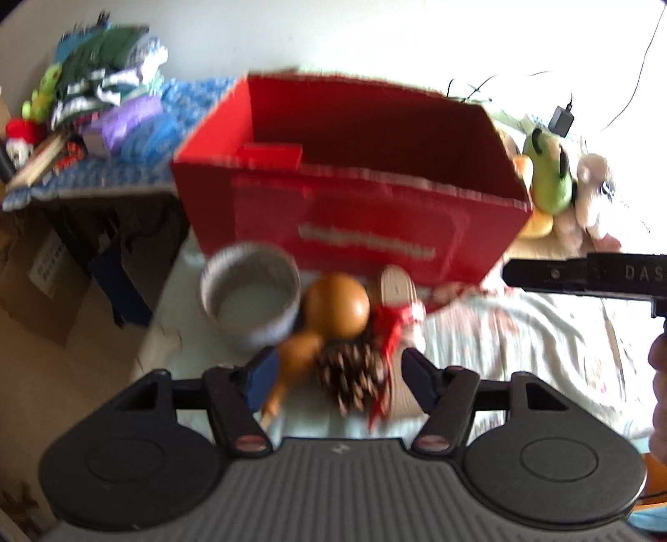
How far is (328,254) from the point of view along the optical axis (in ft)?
0.925

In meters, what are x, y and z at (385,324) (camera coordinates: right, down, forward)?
(0.034, 0.038, 0.243)

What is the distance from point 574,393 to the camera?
252mm

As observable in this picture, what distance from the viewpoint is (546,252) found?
36.4 cm

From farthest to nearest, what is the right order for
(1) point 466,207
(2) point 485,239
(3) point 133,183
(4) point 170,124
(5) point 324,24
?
(5) point 324,24, (4) point 170,124, (3) point 133,183, (2) point 485,239, (1) point 466,207

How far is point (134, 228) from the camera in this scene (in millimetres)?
782

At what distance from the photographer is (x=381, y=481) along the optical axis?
48 millimetres

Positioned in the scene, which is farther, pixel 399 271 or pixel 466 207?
pixel 399 271

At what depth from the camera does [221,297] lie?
0.908ft

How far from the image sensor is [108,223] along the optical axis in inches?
36.14

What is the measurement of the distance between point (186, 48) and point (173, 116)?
34.0 centimetres

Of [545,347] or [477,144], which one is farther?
[477,144]

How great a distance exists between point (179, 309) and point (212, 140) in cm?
17.3

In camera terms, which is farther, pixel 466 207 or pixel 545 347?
pixel 545 347

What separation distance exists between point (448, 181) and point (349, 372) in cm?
32.2

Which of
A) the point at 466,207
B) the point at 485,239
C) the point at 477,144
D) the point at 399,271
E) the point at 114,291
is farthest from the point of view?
the point at 114,291

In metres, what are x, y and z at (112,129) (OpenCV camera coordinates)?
(-0.417, -0.267, 0.397)

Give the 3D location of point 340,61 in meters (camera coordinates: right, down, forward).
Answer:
(-0.008, -0.538, 0.640)

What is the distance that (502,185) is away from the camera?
260 millimetres

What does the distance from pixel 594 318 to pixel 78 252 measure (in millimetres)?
1286

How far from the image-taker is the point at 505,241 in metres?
0.241

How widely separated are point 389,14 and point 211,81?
458 millimetres

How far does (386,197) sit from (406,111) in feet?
0.629
